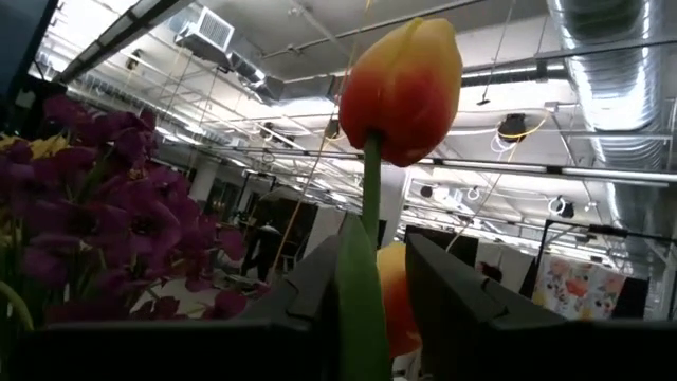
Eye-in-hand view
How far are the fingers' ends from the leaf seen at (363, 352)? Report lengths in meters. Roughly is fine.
0.04
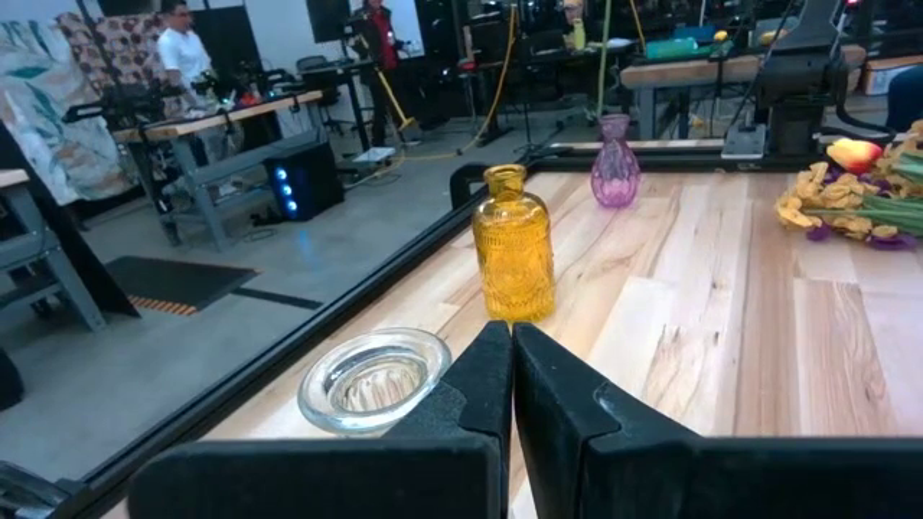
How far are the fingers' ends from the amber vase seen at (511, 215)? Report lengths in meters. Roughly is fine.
0.26
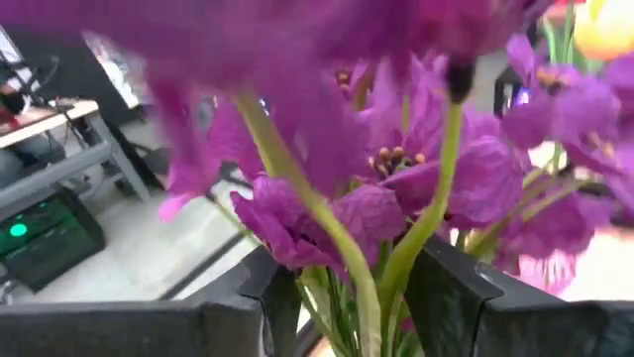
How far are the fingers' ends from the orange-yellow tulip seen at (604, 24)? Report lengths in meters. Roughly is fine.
0.17
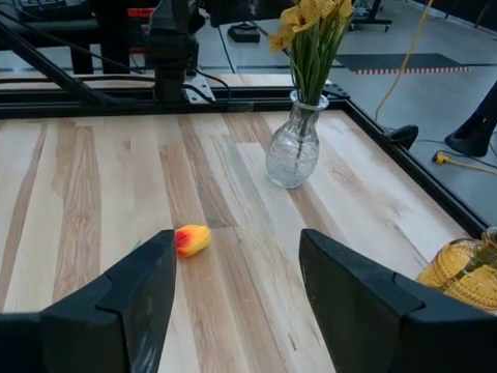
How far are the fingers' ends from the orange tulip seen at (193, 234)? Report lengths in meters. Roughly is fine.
0.28
